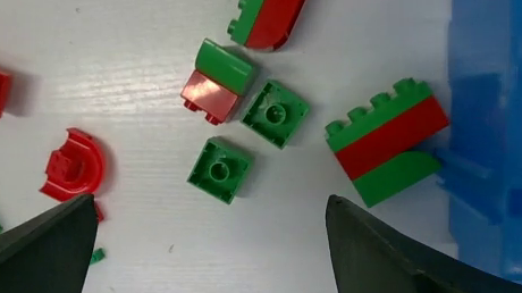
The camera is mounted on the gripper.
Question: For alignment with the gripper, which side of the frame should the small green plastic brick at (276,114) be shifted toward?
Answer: left

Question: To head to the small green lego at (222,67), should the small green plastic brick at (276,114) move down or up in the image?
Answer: up

